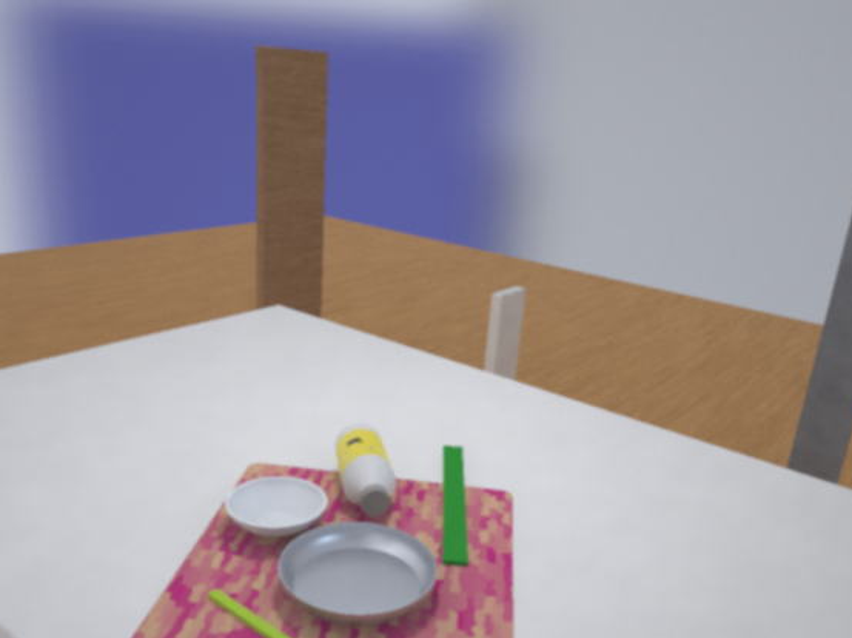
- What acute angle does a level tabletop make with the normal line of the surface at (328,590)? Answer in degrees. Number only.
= 90
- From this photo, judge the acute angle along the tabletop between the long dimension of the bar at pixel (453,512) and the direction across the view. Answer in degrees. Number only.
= 89
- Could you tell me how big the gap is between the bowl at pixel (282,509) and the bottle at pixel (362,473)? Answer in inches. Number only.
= 1.0
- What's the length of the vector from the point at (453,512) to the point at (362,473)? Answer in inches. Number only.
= 4.2
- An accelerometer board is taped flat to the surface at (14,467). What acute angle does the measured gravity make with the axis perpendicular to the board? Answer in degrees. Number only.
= 0
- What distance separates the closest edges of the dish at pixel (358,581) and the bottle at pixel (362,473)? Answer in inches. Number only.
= 1.2
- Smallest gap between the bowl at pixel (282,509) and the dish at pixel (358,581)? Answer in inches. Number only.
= 0.4
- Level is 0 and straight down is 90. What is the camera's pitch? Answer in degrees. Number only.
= 17
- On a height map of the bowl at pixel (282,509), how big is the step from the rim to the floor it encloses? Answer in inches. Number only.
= 1.0
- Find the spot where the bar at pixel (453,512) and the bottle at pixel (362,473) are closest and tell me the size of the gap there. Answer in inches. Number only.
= 2.2
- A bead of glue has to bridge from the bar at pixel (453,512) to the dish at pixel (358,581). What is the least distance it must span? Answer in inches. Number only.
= 1.0
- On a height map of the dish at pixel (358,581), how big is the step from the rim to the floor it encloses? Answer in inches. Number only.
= 0.8
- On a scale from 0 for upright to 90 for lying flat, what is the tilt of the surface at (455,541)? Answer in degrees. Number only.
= 90
